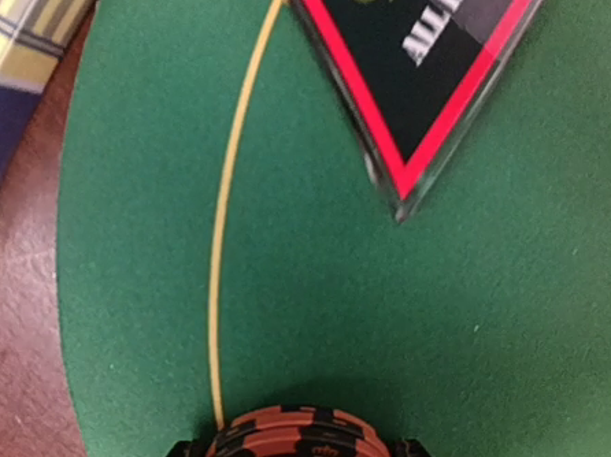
closer one? the spot at (141, 444) / the spot at (507, 43)
spot at (507, 43)
Length of the straight line joining the spot at (141, 444) and the spot at (447, 345)? Measure in mm.
72
Please give distance of the spot at (506, 156) from the spot at (186, 93). Measure in mm.
63
